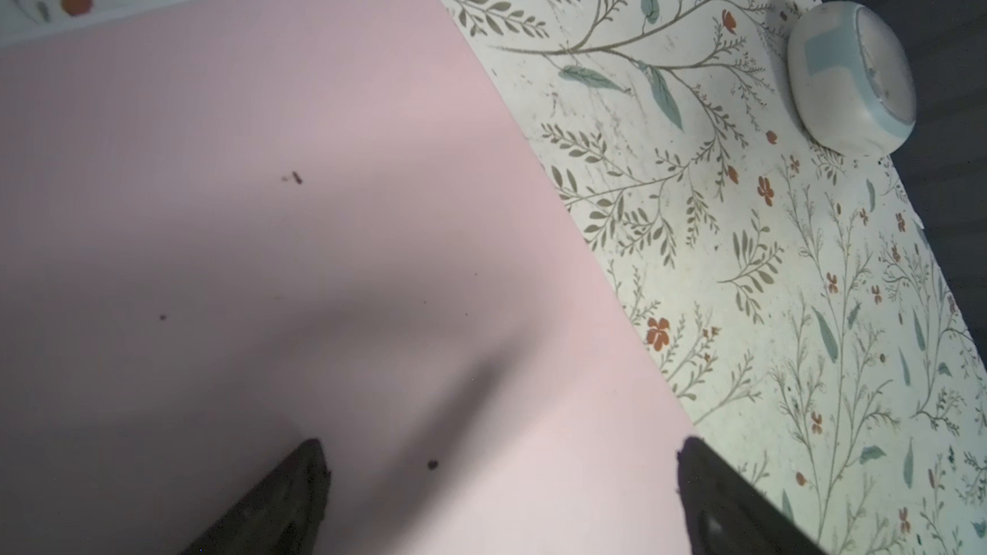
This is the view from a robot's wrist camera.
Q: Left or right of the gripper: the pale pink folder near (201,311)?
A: From what I can see, left.
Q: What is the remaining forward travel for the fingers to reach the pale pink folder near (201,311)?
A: It's 14 millimetres.
